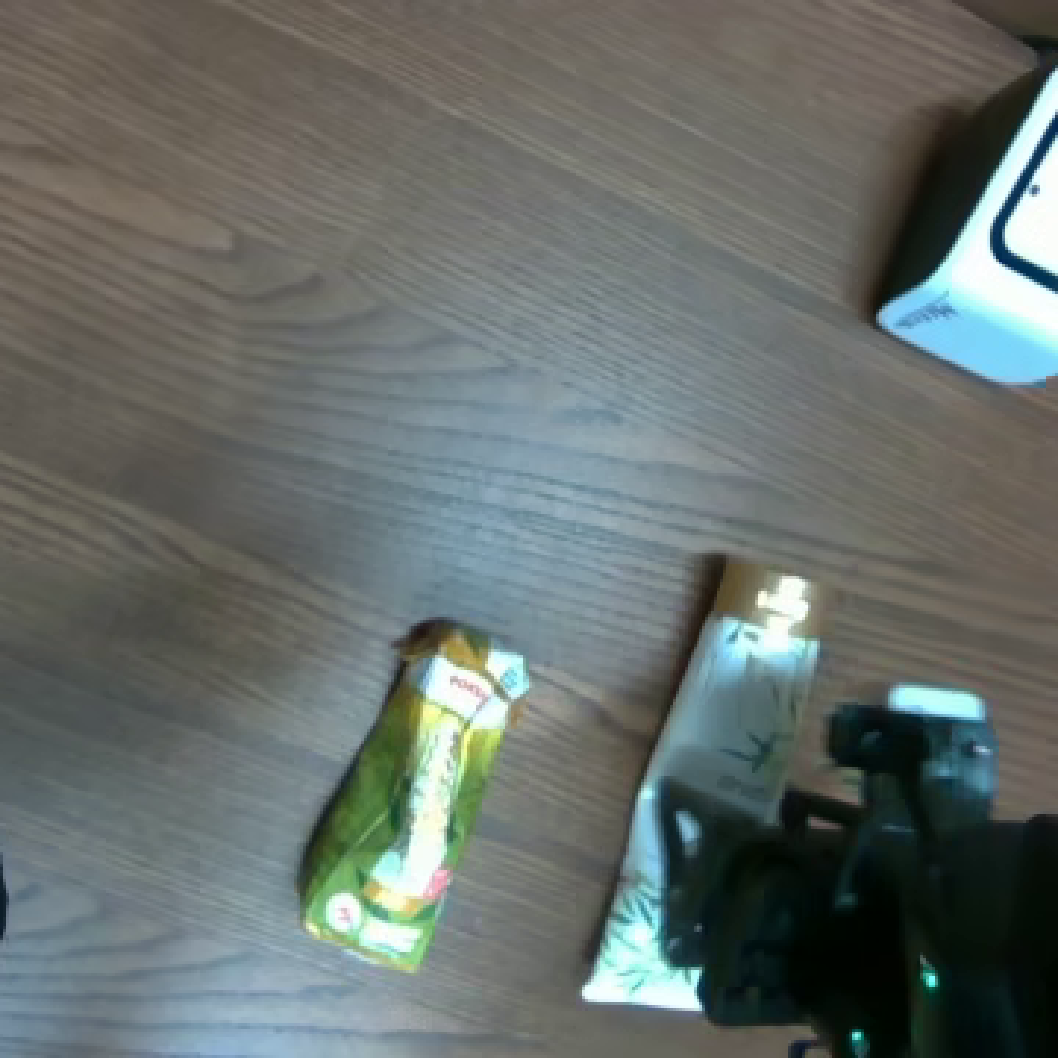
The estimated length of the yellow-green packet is 13.6 centimetres.
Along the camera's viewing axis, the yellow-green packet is 37.9 centimetres out.
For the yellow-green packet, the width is 5.4 centimetres.
